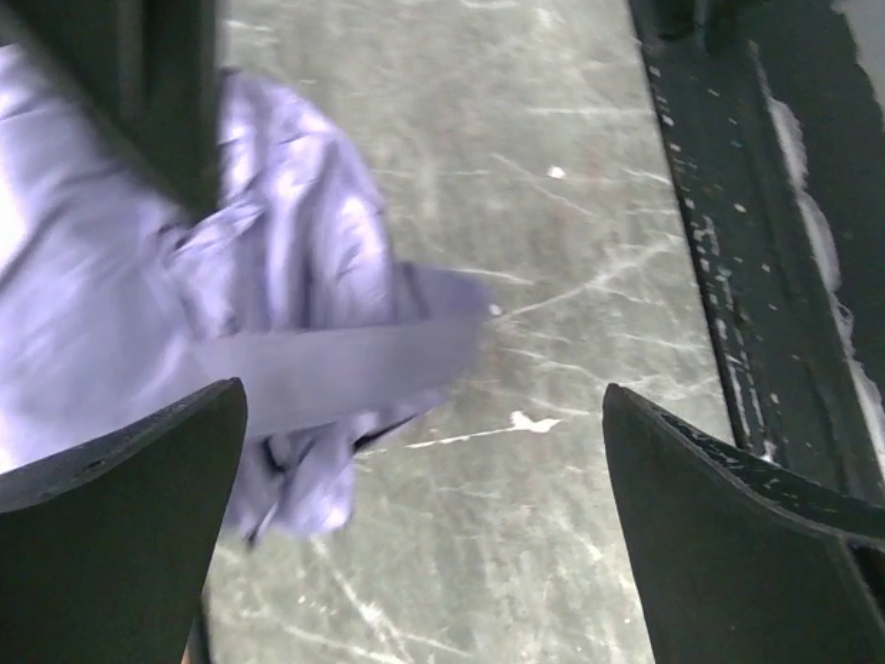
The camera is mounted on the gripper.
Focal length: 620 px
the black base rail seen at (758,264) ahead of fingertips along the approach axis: 18.4 cm.
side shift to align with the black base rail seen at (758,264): 19.2 cm to the right.
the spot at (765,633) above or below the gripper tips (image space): Below.
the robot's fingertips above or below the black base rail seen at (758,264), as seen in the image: Below.
